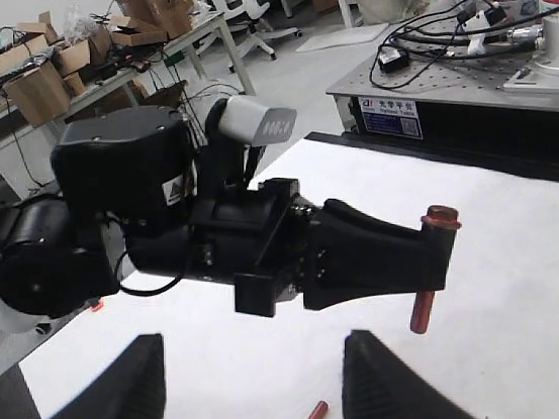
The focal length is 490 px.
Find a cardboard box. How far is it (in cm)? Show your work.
Pixel: (39, 95)
Edge pixels: (18, 109), (63, 82)
Apparent size = √((63 − 18)² + (109 − 82)²) = 52 px
Actual size ≈ 21.4 cm
Distance = focal length × actual size / apparent size = 490 × 21.4 / 52 = 201.7 cm
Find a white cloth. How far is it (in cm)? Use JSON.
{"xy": [247, 376], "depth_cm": 53.1}
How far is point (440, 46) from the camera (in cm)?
80.5
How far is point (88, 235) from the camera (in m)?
0.294
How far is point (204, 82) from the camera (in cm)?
276.5
